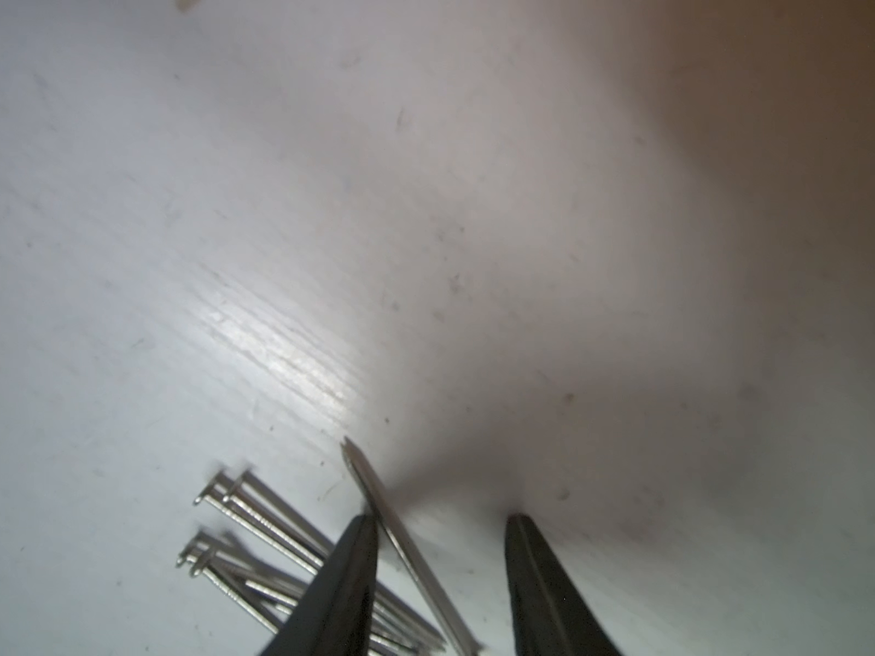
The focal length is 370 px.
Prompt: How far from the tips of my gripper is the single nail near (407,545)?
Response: 0.9 centimeters

